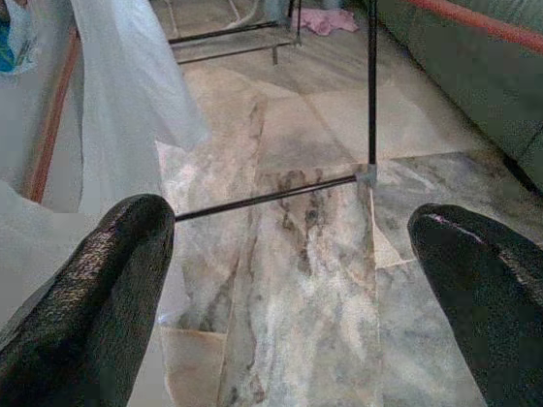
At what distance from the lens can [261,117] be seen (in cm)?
113.2

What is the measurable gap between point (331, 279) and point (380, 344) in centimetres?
16.0

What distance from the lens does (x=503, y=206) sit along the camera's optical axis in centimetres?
93.4

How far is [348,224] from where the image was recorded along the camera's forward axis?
3.018 ft

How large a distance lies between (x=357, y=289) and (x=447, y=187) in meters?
0.364

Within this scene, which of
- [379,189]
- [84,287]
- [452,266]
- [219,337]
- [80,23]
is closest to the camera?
[84,287]

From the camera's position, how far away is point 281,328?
31.21 inches

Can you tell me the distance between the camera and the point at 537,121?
846 millimetres

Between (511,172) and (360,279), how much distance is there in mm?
503

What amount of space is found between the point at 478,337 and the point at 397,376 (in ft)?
2.447

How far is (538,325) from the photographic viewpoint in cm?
6.2

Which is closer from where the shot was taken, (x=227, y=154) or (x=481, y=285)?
(x=481, y=285)

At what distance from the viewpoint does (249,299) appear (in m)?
0.826

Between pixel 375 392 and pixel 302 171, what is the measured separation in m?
0.531

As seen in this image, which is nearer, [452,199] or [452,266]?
[452,266]

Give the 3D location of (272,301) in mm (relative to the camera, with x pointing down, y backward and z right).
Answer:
(205, -823, 3)

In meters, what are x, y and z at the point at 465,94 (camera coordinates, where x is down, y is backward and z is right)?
(-0.280, -1.001, 0.499)

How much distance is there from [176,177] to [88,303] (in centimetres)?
98.2

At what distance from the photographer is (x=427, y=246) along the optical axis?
0.309 feet

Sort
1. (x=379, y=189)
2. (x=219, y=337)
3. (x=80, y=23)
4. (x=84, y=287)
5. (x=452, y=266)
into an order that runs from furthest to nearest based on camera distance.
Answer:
(x=379, y=189) > (x=219, y=337) > (x=80, y=23) > (x=452, y=266) > (x=84, y=287)

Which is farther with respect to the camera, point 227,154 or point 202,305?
point 227,154

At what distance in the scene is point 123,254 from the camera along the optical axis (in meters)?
0.071

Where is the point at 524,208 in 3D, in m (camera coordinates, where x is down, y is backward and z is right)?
(0.013, -0.930, 0.601)
